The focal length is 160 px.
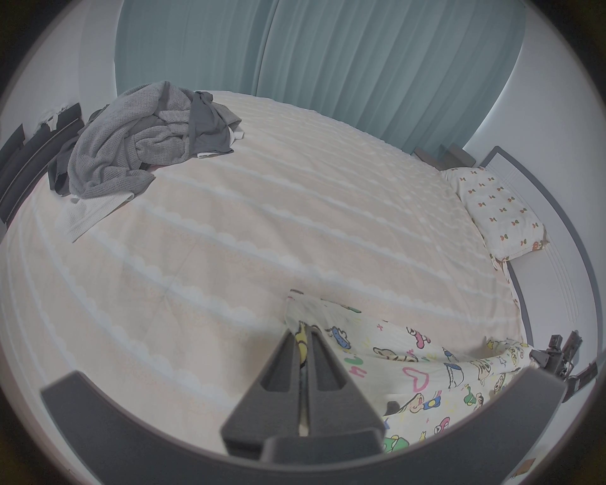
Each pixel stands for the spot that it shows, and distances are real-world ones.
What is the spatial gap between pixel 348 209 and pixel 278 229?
0.14 m

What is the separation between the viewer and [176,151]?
0.24 meters

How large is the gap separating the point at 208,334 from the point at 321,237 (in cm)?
18.0

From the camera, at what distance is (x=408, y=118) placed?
2.867 ft

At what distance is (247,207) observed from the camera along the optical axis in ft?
0.75

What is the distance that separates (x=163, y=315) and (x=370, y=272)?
253 millimetres

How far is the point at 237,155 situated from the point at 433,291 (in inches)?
17.96

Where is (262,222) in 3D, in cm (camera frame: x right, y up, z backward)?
(-5.5, 2.8, -22.1)

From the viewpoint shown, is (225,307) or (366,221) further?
(366,221)

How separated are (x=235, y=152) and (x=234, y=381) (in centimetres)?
38.8

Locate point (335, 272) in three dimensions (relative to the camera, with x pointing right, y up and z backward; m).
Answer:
(0.042, -0.037, -0.204)

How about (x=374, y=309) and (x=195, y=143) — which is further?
(x=195, y=143)

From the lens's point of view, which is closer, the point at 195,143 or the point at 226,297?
the point at 226,297

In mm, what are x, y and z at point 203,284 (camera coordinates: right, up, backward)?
(-103, -43, -153)

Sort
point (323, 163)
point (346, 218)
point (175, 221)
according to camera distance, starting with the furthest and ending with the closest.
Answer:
1. point (323, 163)
2. point (346, 218)
3. point (175, 221)

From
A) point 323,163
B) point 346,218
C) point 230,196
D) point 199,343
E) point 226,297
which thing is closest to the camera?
point 199,343

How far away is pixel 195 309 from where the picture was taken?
13.7 centimetres

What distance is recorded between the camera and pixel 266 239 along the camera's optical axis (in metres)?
0.21

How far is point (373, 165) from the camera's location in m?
0.47

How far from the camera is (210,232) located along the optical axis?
190 millimetres

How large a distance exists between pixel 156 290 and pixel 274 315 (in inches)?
5.08

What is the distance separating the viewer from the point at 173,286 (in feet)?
0.46

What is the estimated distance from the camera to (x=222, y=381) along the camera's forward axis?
0.351ft
